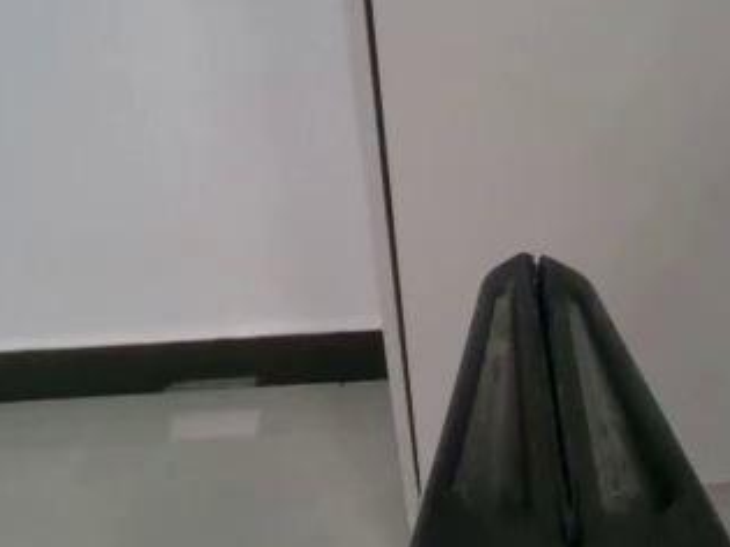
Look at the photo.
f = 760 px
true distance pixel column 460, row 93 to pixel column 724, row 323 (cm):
26.6
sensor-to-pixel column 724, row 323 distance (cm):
52.0
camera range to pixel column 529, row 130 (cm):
43.6
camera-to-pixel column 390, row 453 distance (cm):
88.2
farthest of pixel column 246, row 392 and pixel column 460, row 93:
pixel column 246, row 392
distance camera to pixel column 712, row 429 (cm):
59.3
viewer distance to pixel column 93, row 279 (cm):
89.5
